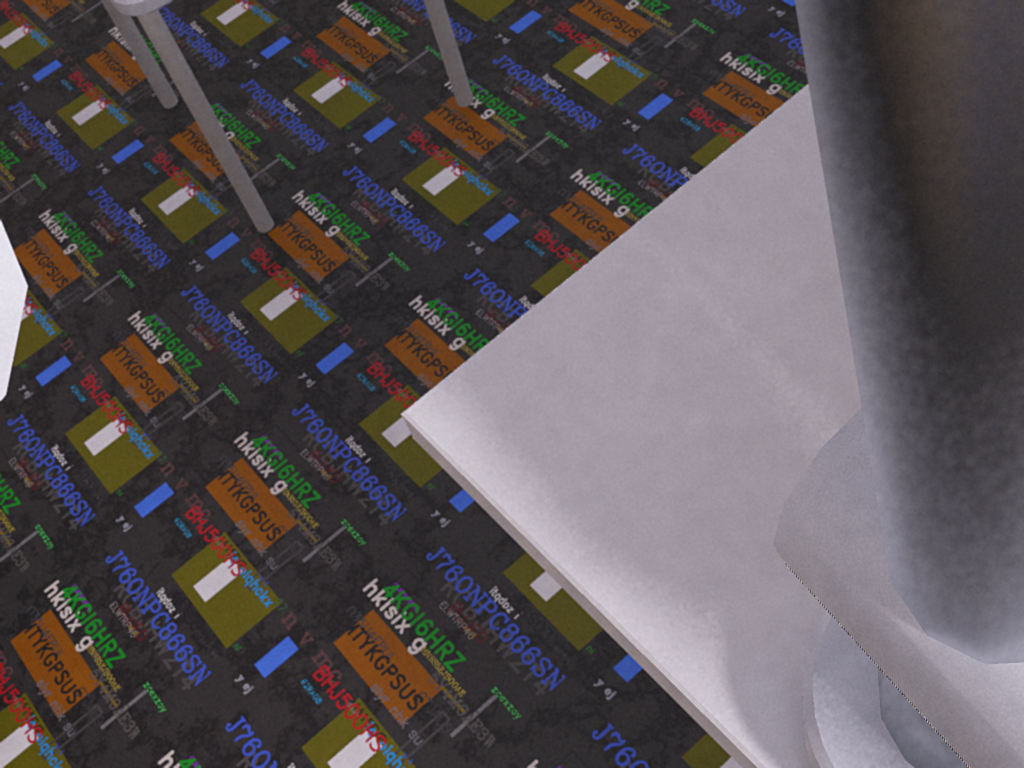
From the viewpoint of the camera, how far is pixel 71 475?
178.2 centimetres

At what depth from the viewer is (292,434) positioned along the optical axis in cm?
174.4

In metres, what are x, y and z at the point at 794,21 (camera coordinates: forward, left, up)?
(1.989, -0.445, 0.570)

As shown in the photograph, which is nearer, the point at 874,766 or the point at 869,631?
the point at 869,631

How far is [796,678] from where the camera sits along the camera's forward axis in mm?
523

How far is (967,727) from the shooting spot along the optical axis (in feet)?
1.154

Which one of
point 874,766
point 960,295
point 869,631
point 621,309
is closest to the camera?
point 960,295

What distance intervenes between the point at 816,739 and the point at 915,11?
37.9 centimetres

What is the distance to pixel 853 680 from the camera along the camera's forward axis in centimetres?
48.2

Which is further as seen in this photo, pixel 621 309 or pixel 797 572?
pixel 621 309

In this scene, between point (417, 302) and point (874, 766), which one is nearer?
point (874, 766)

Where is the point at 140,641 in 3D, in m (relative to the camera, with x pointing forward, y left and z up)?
(1.613, 0.474, -0.329)

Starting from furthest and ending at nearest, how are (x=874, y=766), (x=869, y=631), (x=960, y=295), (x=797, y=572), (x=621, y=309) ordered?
(x=621, y=309) > (x=874, y=766) > (x=797, y=572) > (x=869, y=631) > (x=960, y=295)

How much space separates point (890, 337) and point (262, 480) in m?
1.552

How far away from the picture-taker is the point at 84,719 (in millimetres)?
1568

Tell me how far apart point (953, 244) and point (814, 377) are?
427 millimetres

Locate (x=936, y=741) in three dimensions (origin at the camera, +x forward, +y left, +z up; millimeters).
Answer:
(424, -142, -120)

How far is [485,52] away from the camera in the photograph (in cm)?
209.5

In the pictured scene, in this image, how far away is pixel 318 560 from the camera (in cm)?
162.5

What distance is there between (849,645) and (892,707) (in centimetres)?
4.5

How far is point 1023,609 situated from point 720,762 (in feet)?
3.768

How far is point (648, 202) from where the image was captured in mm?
1844

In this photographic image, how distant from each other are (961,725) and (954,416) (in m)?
0.162
